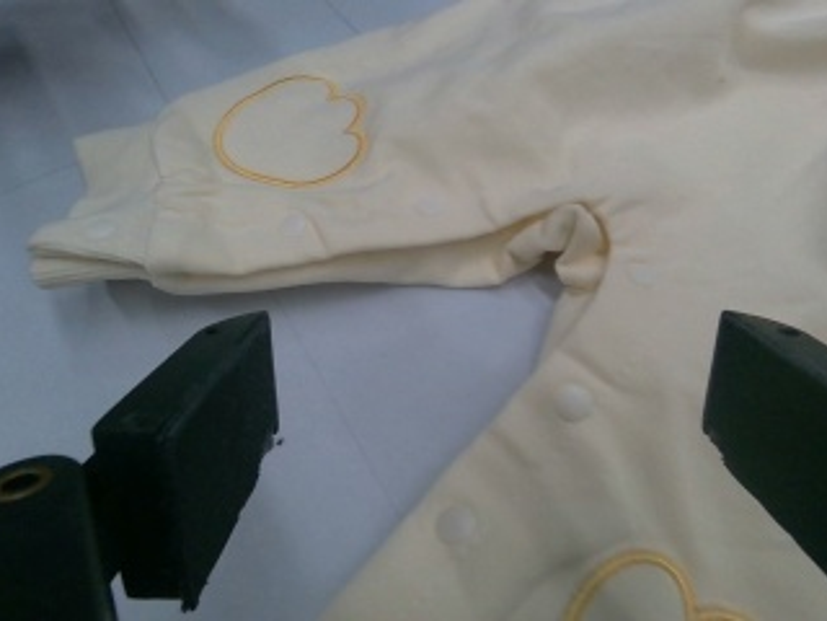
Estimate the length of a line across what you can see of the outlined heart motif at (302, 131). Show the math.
Real size ~ 5.6 cm
Opposite edges: (215, 131), (363, 131)
Size in the image = 363 - 215 = 148 px
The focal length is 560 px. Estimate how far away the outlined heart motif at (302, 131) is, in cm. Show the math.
Distance from the camera = focal length * real size / size in the image = 560 * 5.6 / 148 = 21.2 cm
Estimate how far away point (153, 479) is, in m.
0.064
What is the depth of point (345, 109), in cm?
21.3
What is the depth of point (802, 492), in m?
0.076
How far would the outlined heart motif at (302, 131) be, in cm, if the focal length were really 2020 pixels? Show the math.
Distance from the camera = focal length * real size / size in the image = 2020 * 5.6 / 148 = 76.4 cm
